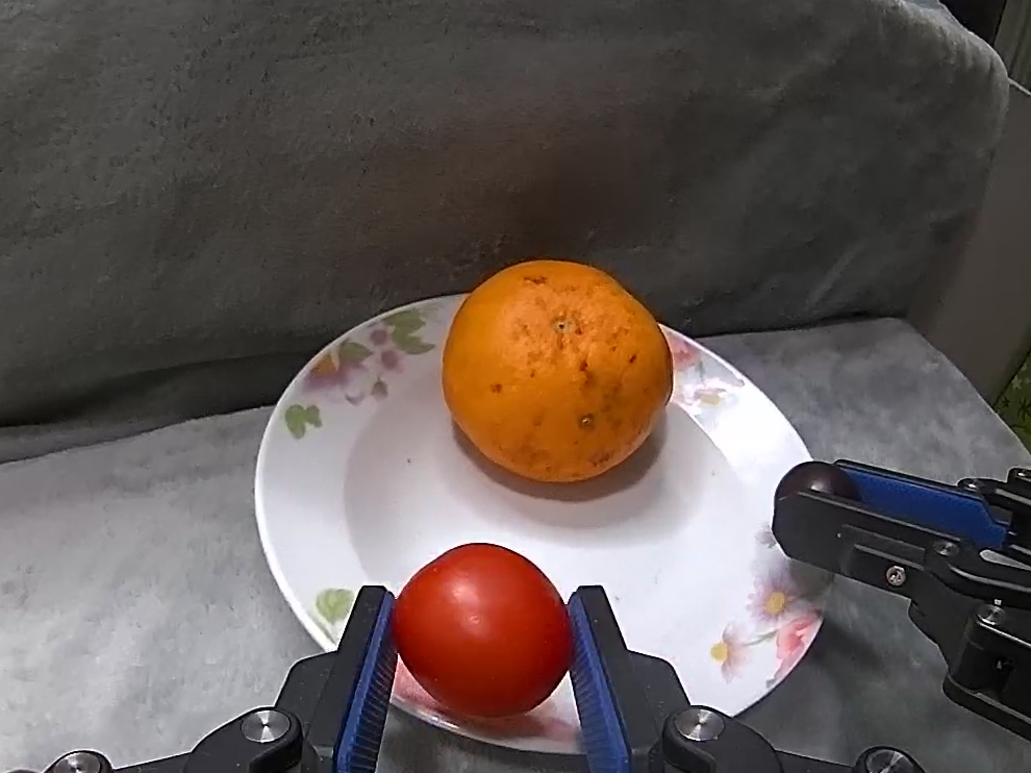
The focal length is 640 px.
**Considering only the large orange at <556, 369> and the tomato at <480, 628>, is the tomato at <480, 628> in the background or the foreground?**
The foreground

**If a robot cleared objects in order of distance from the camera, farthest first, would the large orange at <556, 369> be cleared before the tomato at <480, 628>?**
Yes

